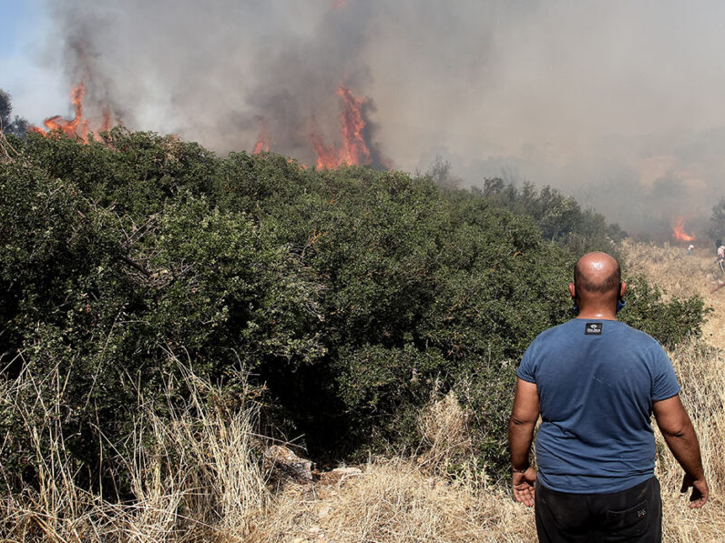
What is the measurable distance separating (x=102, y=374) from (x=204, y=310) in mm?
1193

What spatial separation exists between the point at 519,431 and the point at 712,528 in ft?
8.07

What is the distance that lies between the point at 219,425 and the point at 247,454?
37cm

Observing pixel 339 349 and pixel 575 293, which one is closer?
pixel 575 293

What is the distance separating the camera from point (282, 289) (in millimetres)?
5798

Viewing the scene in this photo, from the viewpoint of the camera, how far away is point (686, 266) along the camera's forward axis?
2263cm

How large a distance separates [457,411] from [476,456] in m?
0.81

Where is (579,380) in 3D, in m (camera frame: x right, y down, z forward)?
(1.01, 0.51, 2.11)

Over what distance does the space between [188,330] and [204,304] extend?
33 cm

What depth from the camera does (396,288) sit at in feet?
23.7

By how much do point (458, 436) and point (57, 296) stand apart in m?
4.55

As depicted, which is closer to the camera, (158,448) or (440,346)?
(158,448)

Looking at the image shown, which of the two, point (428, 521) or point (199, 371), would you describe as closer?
point (428, 521)

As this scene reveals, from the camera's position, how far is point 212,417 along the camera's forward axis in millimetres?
4319

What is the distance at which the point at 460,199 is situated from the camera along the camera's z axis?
19.2 metres

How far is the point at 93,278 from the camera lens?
4.56 meters

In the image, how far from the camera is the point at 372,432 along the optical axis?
22.1ft

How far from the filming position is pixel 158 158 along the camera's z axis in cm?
1047

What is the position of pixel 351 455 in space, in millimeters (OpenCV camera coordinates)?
(-142, 2546, 6513)

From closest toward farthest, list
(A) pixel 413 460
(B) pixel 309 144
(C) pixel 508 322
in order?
1. (A) pixel 413 460
2. (C) pixel 508 322
3. (B) pixel 309 144

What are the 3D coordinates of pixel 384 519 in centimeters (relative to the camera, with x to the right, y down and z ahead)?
(19, 200, 376)

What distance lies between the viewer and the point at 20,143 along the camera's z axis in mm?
8565

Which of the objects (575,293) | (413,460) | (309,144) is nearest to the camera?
(575,293)
